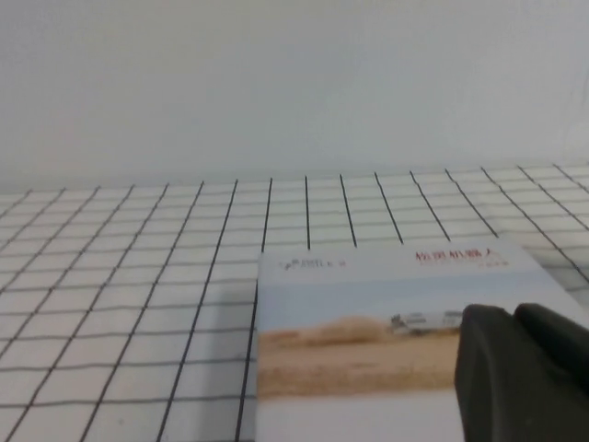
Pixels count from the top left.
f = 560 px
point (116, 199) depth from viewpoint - 75.3 cm
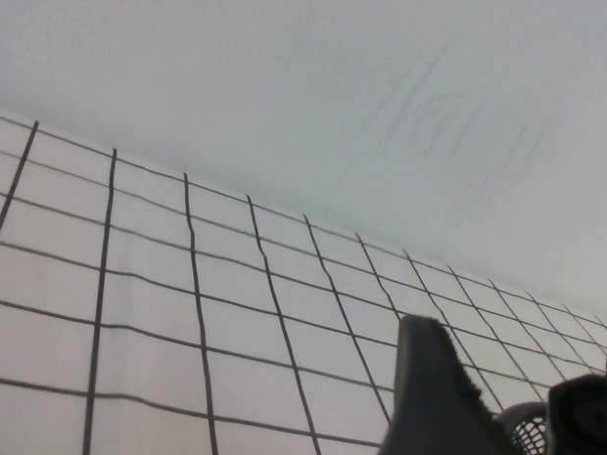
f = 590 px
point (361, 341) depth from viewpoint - 35.3 cm
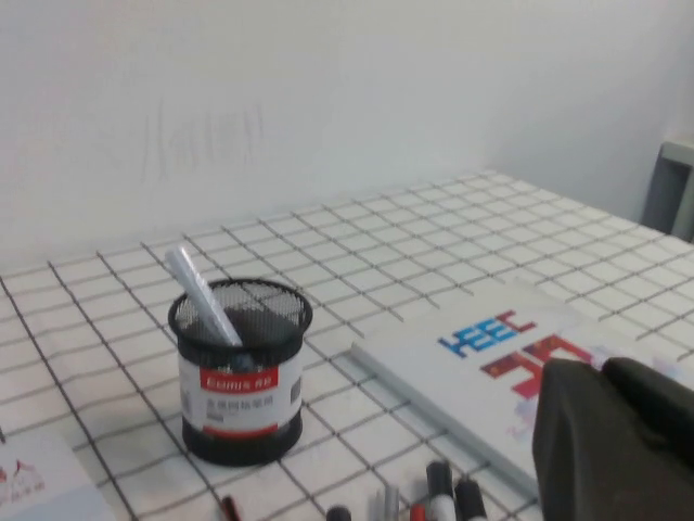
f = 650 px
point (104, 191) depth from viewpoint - 68.2 cm
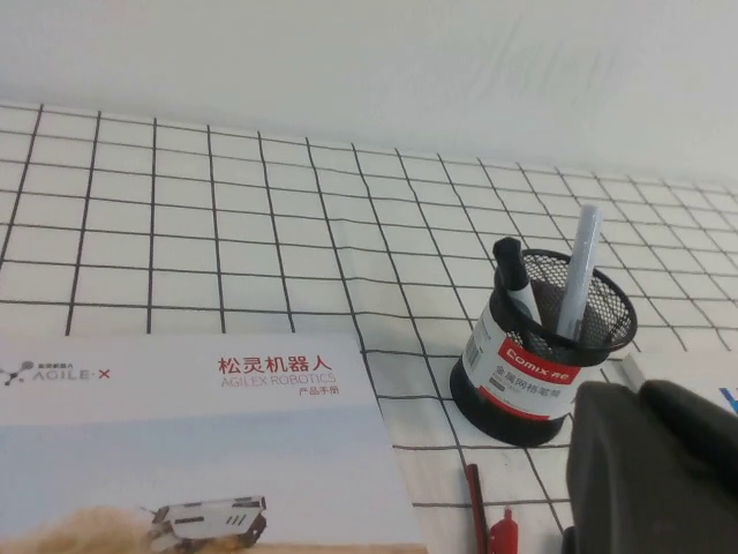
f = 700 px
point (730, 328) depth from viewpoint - 61.6 cm
